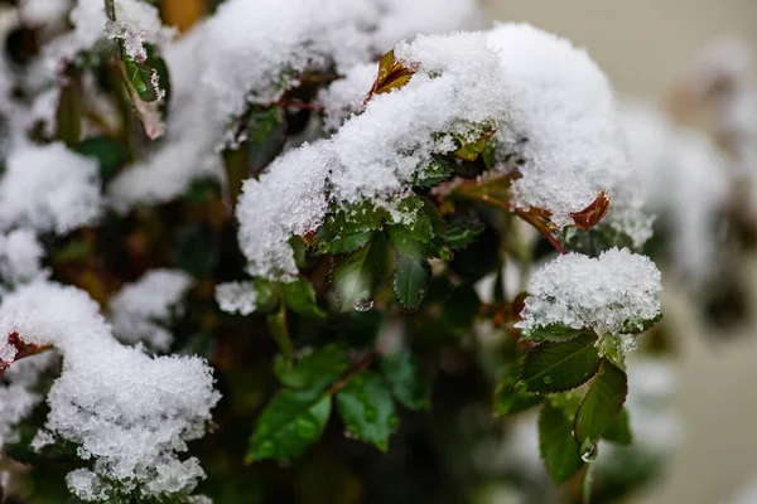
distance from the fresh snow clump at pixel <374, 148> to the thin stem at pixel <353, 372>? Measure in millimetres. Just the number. 139
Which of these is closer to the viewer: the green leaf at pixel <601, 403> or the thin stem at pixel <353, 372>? green leaf
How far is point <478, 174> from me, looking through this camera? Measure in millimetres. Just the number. 473
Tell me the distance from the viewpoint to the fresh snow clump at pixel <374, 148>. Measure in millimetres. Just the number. 425
